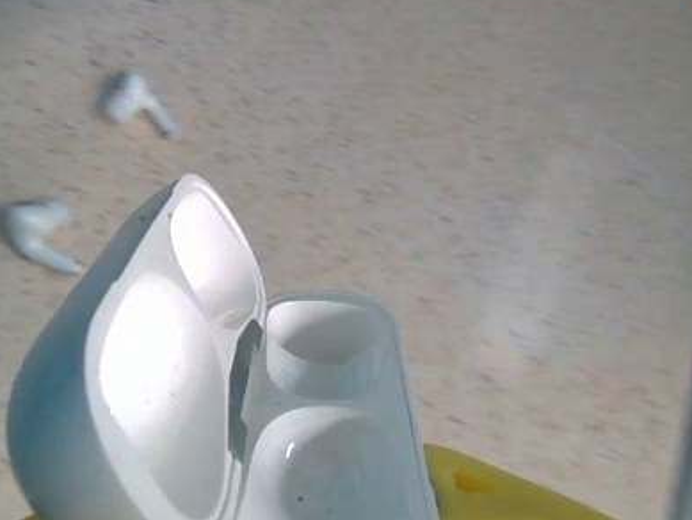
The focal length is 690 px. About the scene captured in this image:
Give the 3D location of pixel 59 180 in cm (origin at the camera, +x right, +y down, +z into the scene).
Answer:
(-11.1, -3.1, 26.0)

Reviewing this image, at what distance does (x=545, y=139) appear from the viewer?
389mm

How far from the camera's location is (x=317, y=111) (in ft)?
1.077

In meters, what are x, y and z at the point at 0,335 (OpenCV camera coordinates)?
(-0.118, 0.026, 0.230)

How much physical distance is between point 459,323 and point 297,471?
24.9 cm

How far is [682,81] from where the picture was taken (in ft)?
1.550

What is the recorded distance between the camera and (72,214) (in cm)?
25.7

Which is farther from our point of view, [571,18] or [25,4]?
[571,18]

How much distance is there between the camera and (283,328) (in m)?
0.094

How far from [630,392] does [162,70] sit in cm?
26.4

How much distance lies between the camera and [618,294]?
1.187 ft

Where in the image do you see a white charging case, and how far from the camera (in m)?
(319, 506), 0.067 m

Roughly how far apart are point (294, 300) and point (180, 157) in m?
0.207

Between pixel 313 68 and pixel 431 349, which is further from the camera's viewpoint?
pixel 313 68

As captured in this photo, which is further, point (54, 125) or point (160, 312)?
point (54, 125)

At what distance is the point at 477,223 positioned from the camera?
342mm

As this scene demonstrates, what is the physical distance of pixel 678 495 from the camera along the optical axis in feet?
1.065

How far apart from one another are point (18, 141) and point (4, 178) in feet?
0.058
